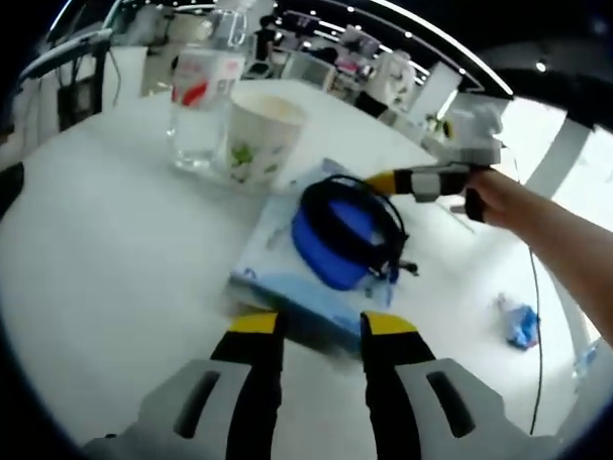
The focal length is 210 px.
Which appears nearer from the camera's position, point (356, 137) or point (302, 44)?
point (356, 137)

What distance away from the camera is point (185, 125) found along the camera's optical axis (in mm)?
149

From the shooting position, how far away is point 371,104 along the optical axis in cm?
216.1

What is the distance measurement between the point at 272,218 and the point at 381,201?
0.407ft

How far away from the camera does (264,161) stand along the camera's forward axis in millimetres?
162

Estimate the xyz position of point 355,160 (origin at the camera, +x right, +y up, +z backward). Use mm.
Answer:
(85, 120, -350)

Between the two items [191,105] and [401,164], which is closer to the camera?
[191,105]

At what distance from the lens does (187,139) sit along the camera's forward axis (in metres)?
0.161

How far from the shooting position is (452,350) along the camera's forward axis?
0.147 meters

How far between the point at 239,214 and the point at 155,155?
0.123 m

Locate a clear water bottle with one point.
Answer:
[203, 97]

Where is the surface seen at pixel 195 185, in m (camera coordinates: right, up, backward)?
(-0.101, 0.039, -0.172)

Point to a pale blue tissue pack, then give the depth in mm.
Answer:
[292, 272], 142 mm

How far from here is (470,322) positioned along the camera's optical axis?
181 mm

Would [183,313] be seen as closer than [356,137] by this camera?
Yes

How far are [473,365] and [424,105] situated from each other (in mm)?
5764

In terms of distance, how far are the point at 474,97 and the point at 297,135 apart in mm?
6046

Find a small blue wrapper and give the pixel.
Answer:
(519,325)

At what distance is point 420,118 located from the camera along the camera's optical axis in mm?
4289

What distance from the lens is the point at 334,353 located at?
0.120 metres

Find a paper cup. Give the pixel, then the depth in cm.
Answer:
[261,138], 14.4 cm
